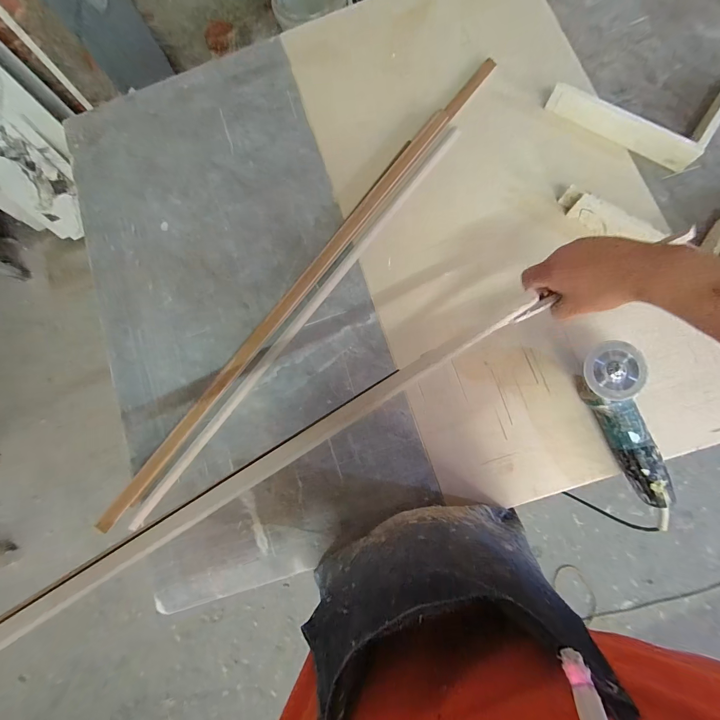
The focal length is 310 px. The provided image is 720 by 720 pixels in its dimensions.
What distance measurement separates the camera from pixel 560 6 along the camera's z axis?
719 millimetres

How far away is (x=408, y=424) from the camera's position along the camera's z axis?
0.620 m

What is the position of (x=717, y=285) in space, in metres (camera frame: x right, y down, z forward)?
(0.300, -0.062, 0.262)

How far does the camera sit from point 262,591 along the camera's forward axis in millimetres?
1414

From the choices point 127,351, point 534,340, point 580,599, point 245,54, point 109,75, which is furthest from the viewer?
point 109,75

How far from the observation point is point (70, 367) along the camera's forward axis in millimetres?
1643

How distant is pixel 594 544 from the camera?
4.221ft

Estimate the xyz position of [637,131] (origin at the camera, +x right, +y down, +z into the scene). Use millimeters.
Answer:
(538, -445, 607)

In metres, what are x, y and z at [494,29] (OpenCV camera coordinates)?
(0.303, -0.745, 0.705)

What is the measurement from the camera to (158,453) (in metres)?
0.643

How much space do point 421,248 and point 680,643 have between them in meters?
1.897

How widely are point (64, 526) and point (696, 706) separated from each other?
2.263 m

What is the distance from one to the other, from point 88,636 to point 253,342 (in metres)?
1.508

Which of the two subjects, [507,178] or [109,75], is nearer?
[507,178]

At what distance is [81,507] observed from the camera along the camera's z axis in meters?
1.620

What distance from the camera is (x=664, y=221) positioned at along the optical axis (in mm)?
640

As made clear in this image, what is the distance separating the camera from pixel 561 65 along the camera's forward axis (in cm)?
67.5

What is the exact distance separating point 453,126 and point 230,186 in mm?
520

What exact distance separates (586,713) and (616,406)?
57.1 cm

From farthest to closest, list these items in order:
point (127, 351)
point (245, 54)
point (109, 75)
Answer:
point (109, 75) > point (245, 54) > point (127, 351)

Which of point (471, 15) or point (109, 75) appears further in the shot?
point (109, 75)

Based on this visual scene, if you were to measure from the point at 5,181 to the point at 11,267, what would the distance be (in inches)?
16.37

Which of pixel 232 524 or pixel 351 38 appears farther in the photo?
pixel 351 38
